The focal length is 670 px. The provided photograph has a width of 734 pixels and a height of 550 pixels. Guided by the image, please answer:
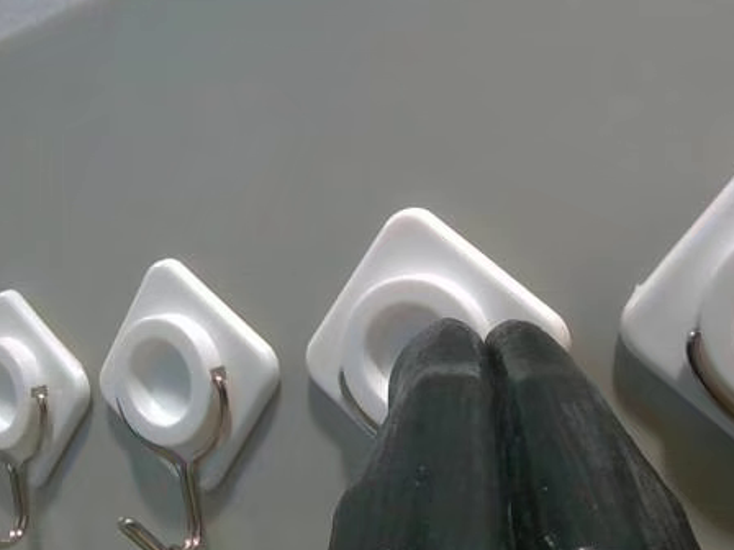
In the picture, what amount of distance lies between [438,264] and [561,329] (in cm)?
2.5

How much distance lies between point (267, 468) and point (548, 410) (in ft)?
0.31

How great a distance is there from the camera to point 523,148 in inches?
4.62

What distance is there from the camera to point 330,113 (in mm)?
138

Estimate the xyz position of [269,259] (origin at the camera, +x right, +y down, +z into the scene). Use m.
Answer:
(-0.021, -0.003, 0.146)

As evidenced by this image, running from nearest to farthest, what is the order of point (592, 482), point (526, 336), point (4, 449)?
point (592, 482) < point (526, 336) < point (4, 449)

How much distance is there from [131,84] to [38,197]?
0.04 metres

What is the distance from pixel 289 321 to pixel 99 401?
2.63 inches

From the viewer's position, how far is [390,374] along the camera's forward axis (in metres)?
0.12

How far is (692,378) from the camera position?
3.89 inches

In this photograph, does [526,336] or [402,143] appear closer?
[526,336]

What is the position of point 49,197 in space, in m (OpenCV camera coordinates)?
(-0.084, -0.020, 0.186)

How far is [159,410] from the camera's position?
154 millimetres

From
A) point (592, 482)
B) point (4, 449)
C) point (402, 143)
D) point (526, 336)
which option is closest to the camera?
point (592, 482)

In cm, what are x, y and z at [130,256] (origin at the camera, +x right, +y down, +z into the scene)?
(-5.8, -0.4, 17.0)

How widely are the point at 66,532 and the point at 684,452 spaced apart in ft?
0.54

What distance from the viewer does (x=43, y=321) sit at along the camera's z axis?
0.19m

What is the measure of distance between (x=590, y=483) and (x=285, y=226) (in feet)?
0.32

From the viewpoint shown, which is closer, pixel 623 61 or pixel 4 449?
pixel 623 61

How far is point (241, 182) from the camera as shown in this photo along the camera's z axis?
0.15 m

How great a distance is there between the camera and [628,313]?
0.342ft

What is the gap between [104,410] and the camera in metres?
0.18
